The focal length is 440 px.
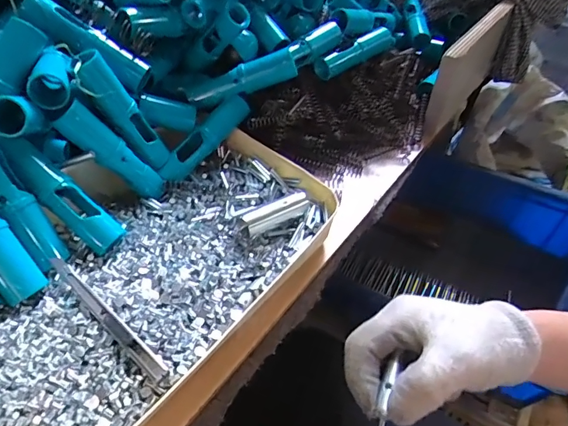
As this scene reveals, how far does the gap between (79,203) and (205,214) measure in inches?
4.30

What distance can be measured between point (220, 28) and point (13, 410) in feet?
1.223

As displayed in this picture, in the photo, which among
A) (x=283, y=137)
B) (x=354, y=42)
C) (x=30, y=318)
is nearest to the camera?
(x=30, y=318)

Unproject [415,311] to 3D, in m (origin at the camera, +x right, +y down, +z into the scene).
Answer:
(0.090, 0.068, 0.301)

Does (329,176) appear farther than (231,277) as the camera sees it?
Yes

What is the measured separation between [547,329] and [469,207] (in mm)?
488

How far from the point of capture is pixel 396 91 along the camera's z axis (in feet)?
1.820

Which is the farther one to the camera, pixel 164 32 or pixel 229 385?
pixel 164 32

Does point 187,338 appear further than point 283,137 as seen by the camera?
No

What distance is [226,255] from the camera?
0.370 metres

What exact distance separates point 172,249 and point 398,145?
0.320 m

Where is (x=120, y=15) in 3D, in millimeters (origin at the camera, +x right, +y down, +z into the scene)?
(-155, -187, 410)

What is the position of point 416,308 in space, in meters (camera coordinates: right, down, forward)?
(0.091, 0.066, 0.303)

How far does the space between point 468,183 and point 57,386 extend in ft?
2.167

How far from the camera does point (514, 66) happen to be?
0.714m

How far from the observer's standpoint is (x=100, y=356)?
11.35 inches

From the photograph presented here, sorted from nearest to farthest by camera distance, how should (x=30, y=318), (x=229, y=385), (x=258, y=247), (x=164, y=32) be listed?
(x=30, y=318) → (x=229, y=385) → (x=258, y=247) → (x=164, y=32)

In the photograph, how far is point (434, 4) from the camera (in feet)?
2.224

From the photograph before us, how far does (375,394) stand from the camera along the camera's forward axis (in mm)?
284

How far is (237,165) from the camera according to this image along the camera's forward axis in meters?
0.459

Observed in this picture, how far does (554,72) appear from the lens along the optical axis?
59.15 inches

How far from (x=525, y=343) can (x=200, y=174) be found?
12.85 inches

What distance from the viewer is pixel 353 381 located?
29.0 cm
